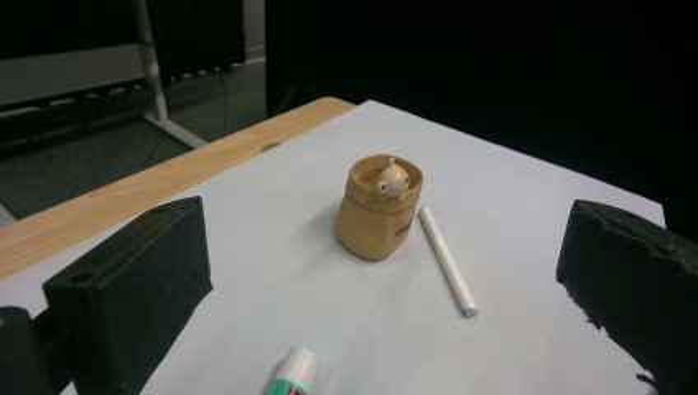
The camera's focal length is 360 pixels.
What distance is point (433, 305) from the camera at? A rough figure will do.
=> 32 cm, roughly.
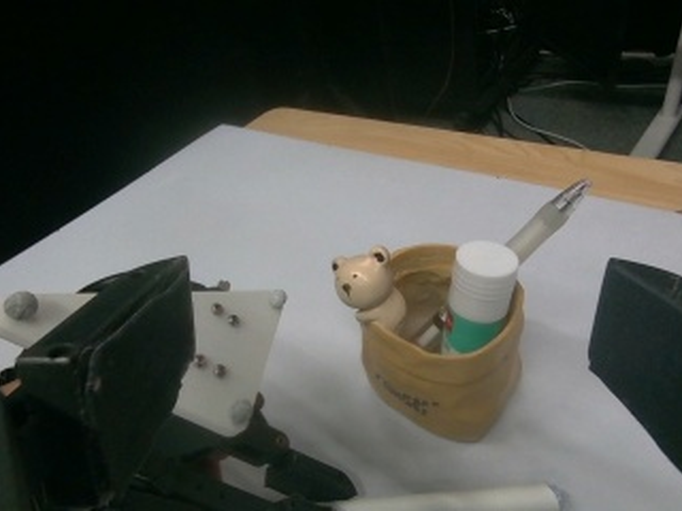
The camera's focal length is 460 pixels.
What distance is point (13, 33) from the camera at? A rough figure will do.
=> 87 cm, roughly.
